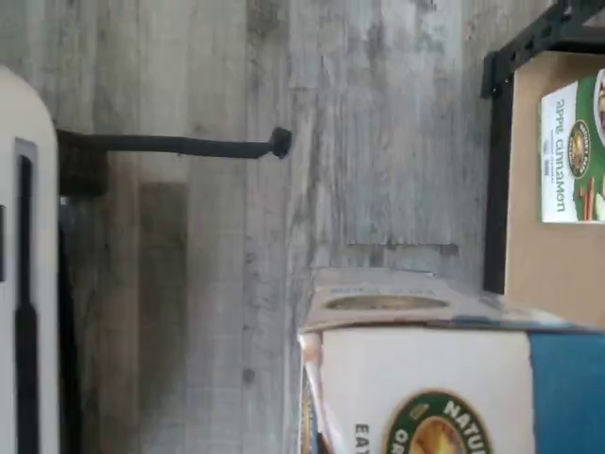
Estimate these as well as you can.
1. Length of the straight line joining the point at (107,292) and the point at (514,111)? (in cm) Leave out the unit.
48.5
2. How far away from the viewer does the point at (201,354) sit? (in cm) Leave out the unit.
65.7
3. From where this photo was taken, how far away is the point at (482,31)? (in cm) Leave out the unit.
65.7
